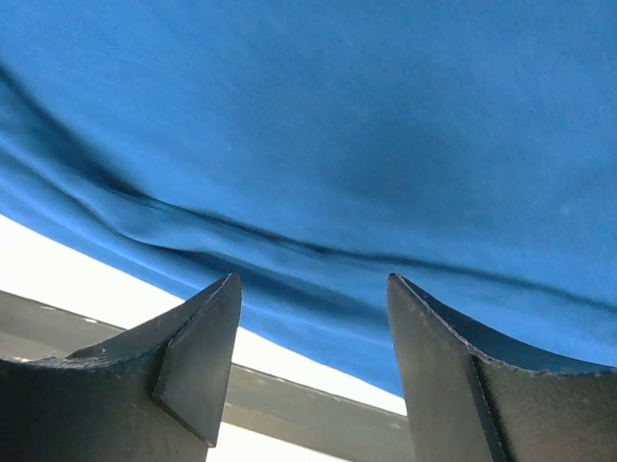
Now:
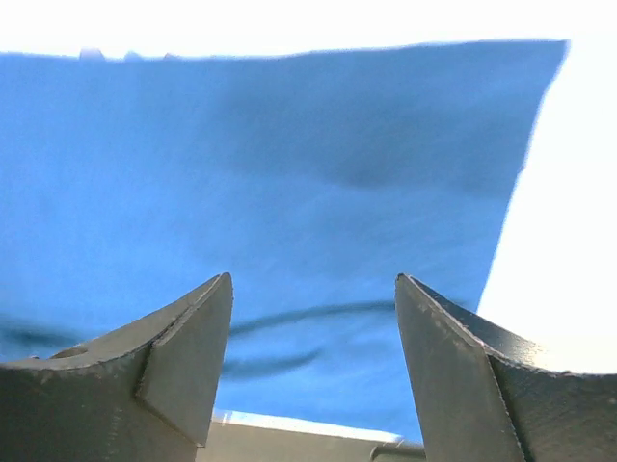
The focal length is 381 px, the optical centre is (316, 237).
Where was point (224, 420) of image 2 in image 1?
[283, 377]
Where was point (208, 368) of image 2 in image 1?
on the gripper
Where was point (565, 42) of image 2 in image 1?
out of view
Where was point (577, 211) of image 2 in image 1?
out of view
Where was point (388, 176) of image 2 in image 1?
out of view
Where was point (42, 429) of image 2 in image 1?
on the gripper
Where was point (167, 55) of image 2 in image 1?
out of view
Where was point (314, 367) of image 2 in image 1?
hidden
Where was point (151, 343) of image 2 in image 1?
on the gripper
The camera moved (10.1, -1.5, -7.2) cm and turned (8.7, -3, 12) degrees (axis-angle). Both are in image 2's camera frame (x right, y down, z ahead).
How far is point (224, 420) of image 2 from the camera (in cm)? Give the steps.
Match in image 1: (283, 377)
Lens distortion: small
Corrected for the turn = (283, 377) rotated by (-8.7, 3, -12) degrees = (340, 449)
Disparity in x = 340 - 224 = 116 px
Pixels from centre = 340 - 316 = 24 px
Depth = (focal length × move right - pixels from centre × move ahead) / disparity = (381 × 10.1 - 24 × (-7.2)) / 116 = (3848.1 - (-172.8)) / 116 = 4020.9 / 116 = 34.7 cm
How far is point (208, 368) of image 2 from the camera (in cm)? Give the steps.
Match in image 1: it moves with the camera, so can't triangulate
Depth ≈ 11.6 cm
